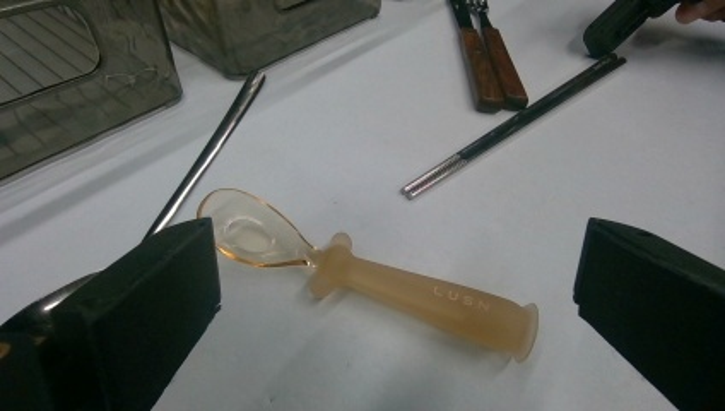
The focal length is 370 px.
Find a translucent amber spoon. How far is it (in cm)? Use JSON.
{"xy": [260, 240], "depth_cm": 15.5}
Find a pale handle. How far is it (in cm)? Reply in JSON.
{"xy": [467, 312], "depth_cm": 12.8}
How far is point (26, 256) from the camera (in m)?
0.14
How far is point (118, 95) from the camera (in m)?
0.18
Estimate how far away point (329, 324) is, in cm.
13.6
